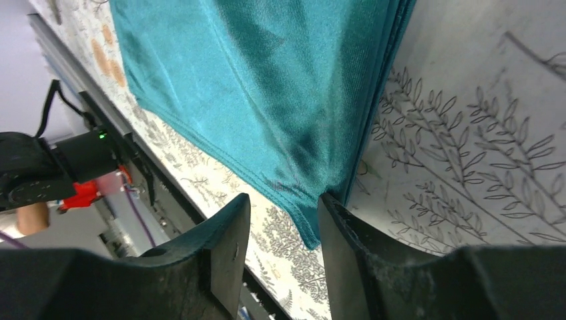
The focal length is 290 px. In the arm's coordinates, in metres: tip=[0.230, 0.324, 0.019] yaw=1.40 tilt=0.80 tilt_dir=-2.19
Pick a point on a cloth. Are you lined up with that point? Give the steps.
Cloth: at (258, 73)
Going straight down, the gripper lands at: (301, 187)
Error right in the image ≈ -0.027 m
Error up in the image ≈ 0.057 m
Image right, in the arm's axes = (cos(yaw), sin(yaw)) = (cos(1.40), sin(1.40)) = (0.170, 0.985)
Image up, in the arm's axes = (-sin(yaw), cos(yaw)) = (-0.985, 0.170)
Move = error right × image right + error up × image up = -0.027 × (0.170, 0.985) + 0.057 × (-0.985, 0.170) = (-0.061, -0.017) m
Goal = tip + move = (0.230, 0.324) + (-0.061, -0.017) = (0.169, 0.307) m
Length of the move = √((-0.061)² + (-0.017)²) = 0.063 m
Lined up (within 0.02 m)? 0.063 ≥ 0.02, so no
